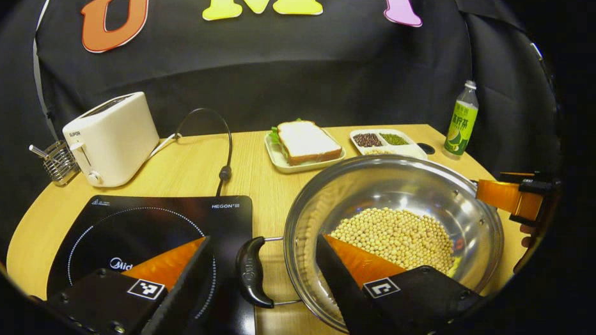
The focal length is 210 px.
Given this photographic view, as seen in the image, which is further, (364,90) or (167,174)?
(364,90)

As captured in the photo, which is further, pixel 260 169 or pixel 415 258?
pixel 260 169

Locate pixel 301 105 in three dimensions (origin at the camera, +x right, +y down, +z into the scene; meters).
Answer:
(0.014, -0.203, 0.570)

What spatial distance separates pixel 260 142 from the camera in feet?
1.497

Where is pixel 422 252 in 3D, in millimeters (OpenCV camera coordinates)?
(147, 113, 184)

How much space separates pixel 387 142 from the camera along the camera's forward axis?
0.410 meters

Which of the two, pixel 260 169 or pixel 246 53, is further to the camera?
pixel 246 53

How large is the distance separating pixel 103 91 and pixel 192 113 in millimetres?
337

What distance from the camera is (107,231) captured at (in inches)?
6.00

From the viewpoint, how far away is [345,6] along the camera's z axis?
406mm

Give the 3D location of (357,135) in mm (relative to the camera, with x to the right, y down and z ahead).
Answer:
(135, -79, 439)

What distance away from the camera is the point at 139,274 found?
69 millimetres

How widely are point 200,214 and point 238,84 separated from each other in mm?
430

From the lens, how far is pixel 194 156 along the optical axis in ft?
1.298

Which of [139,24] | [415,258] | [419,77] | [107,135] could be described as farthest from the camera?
[419,77]

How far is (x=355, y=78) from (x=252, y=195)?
0.487 meters

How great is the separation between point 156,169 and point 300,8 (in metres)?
0.604

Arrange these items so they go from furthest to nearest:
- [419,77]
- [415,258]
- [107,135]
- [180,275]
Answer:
[419,77] → [107,135] → [415,258] → [180,275]

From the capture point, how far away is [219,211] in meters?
0.216

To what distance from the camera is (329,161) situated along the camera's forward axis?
361mm

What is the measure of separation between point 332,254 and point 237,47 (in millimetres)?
561

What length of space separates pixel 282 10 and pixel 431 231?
0.647 metres

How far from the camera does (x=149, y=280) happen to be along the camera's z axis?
6.7 cm
